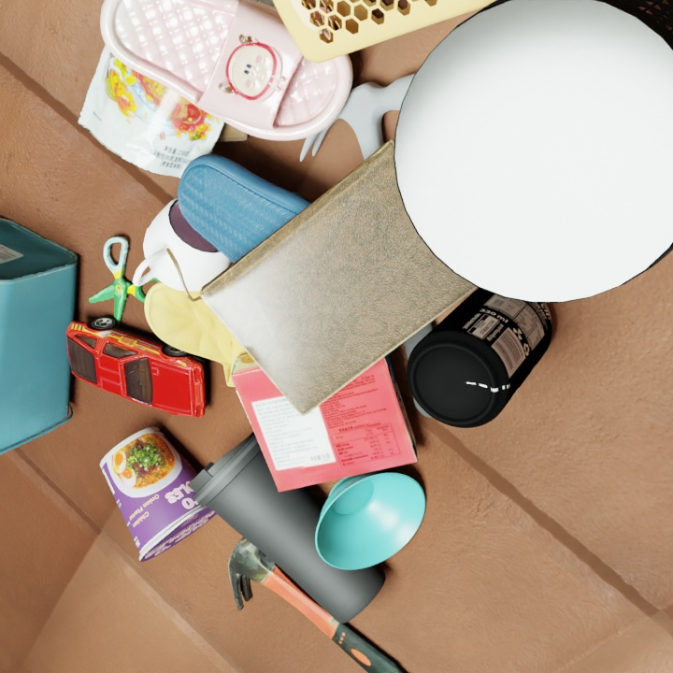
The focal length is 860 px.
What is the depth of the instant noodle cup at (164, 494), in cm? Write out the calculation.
Edge pixels: (131, 434), (179, 542)
Actual size parallel to the image plane ~ 13.8 cm
Size in pixels = sqrt((179 - 131)**2 + (542 - 434)**2) = 118 px
Distance from the camera = focal length * actual size / size in pixels = 860 * 13.8 / 118 = 100.6 cm
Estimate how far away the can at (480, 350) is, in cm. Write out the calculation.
Edge pixels: (517, 299), (429, 417)
Actual size parallel to the image plane ~ 11.9 cm
Size in pixels = sqrt((517 - 429)**2 + (417 - 299)**2) = 147 px
Distance from the camera = focal length * actual size / size in pixels = 860 * 11.9 / 147 = 69.6 cm
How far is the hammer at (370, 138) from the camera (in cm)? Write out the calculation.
Edge pixels: (385, 85), (405, 358)
Actual size parallel to the image plane ~ 24.7 cm
Size in pixels = sqrt((405 - 385)**2 + (358 - 85)**2) = 274 px
Distance from the camera = focal length * actual size / size in pixels = 860 * 24.7 / 274 = 77.5 cm
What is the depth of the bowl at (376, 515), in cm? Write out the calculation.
Edge pixels: (317, 520), (422, 520)
Actual size parallel to the image plane ~ 10.7 cm
Size in pixels = 422 - 317 = 105 px
Distance from the camera = focal length * actual size / size in pixels = 860 * 10.7 / 105 = 87.6 cm
